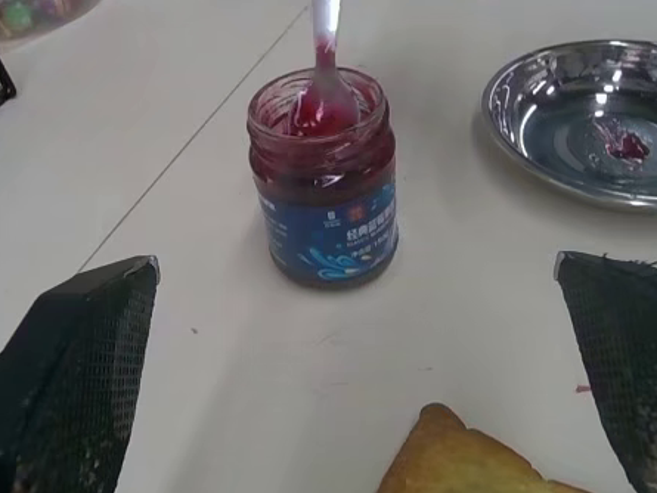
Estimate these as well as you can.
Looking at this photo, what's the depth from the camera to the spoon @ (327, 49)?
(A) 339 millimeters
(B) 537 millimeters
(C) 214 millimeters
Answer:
C
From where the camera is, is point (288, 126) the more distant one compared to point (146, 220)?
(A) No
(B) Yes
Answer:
A
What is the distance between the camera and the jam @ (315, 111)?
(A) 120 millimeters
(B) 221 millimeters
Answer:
B
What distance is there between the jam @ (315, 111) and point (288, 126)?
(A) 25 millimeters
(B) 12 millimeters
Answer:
B
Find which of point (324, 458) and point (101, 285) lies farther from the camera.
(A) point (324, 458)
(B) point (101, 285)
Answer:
A
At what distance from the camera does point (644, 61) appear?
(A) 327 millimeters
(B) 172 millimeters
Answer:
A
